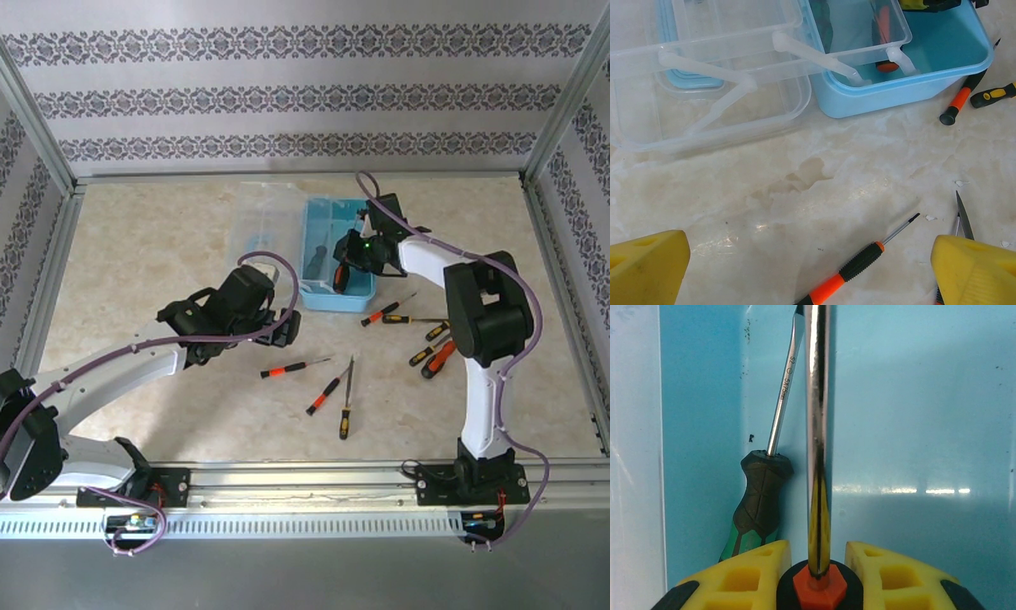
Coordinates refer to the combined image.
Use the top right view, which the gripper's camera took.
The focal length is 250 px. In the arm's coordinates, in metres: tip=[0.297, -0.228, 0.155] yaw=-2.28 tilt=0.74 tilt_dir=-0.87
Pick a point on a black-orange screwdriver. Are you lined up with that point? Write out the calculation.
Black-orange screwdriver: pixel (855, 273)
Spot straight below the gripper: (787, 233)
Offset right in the image ≈ 0.059 m
Offset up in the image ≈ -0.032 m
Image right, in the arm's axes = (cos(yaw), sin(yaw)) = (cos(-2.28), sin(-2.28)) = (-0.651, -0.759)
Image up, in the arm's axes = (-sin(yaw), cos(yaw)) = (0.759, -0.651)
Move = offset right * image right + offset up * image up = 0.059 * (-0.651, -0.759) + (-0.032) * (0.759, -0.651) = (-0.063, -0.024) m
Target = tip + move = (0.297, -0.228) + (-0.063, -0.024) = (0.234, -0.252) m
Length of the move = sqrt((-0.063)^2 + (-0.024)^2) = 0.067 m
Lined up (within 0.02 m)? 0.067 >= 0.02, so no
